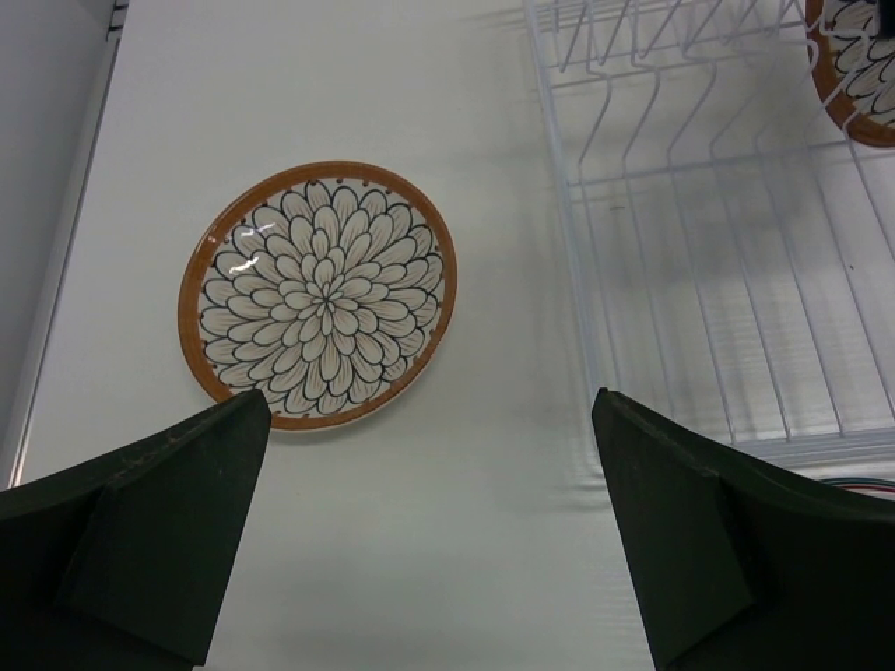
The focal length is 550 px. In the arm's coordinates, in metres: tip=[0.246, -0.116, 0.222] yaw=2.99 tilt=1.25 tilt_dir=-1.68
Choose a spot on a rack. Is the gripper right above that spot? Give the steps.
Rack: pixel (729, 229)
Where the gripper would land: (483, 488)
Gap right in the picture ~ 0.179 m
Gap up in the picture ~ 0.170 m
Picture right, in the arm's axes = (cos(yaw), sin(yaw)) = (cos(2.99), sin(2.99)) = (-0.989, 0.151)
Picture up, in the arm's axes = (-sin(yaw), cos(yaw)) = (-0.151, -0.989)
Move = gap right * picture right + gap up * picture up = 0.179 * (-0.989, 0.151) + 0.170 * (-0.151, -0.989) = (-0.203, -0.141) m
New position = tip + move = (0.246, -0.116) + (-0.203, -0.141) = (0.043, -0.257) m
Length of the move = sqrt((-0.203)**2 + (-0.141)**2) = 0.247 m
Lined up (within 0.02 m)? 0.247 >= 0.02, so no
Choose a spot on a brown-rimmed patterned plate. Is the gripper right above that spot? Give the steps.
Brown-rimmed patterned plate: pixel (318, 290)
Where the gripper would land: (483, 488)
Gap right in the picture ~ -0.120 m
Gap up in the picture ~ 0.147 m
Picture right, in the arm's axes = (cos(yaw), sin(yaw)) = (cos(2.99), sin(2.99)) = (-0.989, 0.151)
Picture up, in the arm's axes = (-sin(yaw), cos(yaw)) = (-0.151, -0.989)
Move = gap right * picture right + gap up * picture up = -0.120 * (-0.989, 0.151) + 0.147 * (-0.151, -0.989) = (0.096, -0.164) m
New position = tip + move = (0.246, -0.116) + (0.096, -0.164) = (0.342, -0.280) m
Length of the move = sqrt(0.096**2 + (-0.164)**2) = 0.190 m
Lined up (within 0.02 m)? 0.190 >= 0.02, so no
